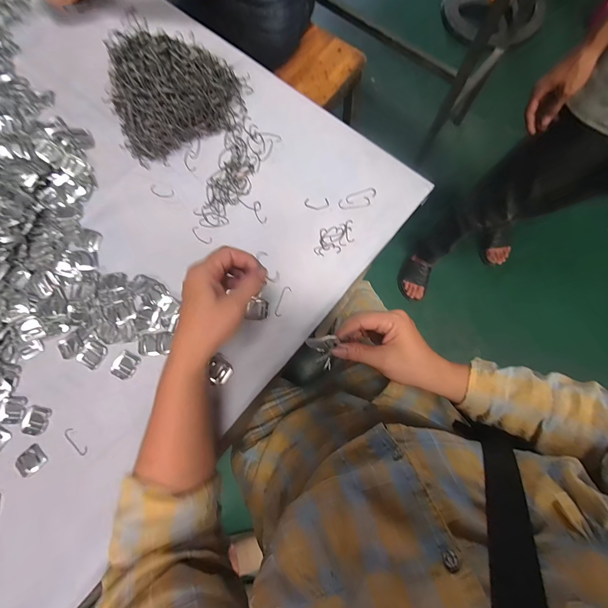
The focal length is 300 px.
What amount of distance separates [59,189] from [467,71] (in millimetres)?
1051

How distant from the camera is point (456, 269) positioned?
127.5 centimetres

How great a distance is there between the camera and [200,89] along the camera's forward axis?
1.356 feet

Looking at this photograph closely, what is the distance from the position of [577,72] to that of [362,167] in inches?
15.82

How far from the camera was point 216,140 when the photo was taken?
0.486 meters

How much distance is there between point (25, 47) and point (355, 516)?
86.3 centimetres

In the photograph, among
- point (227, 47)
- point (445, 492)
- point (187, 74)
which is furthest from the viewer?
point (227, 47)

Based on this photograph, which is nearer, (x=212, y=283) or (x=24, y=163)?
(x=212, y=283)

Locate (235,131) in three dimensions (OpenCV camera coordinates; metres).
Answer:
(-0.109, -0.277, 0.488)

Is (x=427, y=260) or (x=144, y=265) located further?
(x=427, y=260)

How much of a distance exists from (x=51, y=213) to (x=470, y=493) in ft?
2.054

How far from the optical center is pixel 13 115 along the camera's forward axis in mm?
491

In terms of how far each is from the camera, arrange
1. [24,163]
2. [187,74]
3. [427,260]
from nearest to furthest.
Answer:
[187,74] < [24,163] < [427,260]

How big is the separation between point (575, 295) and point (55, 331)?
1979 mm

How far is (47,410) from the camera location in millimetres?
417

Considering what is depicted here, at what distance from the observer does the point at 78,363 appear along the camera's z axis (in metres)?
0.421

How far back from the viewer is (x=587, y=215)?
122.5cm

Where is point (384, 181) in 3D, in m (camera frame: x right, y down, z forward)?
(0.123, -0.186, 0.460)

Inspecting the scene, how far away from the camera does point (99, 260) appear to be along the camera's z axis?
0.455 meters

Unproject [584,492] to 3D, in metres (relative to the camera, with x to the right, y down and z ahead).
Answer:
(0.179, 0.121, 0.194)

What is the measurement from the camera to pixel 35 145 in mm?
463

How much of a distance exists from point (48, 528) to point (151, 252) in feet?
1.252

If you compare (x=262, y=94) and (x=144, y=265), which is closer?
(x=144, y=265)
